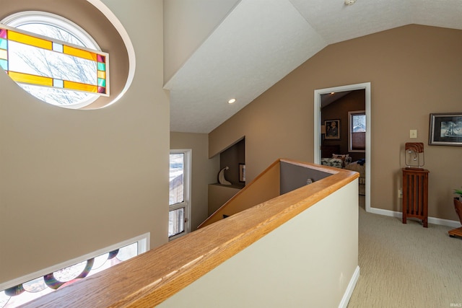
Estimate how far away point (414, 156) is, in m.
3.15
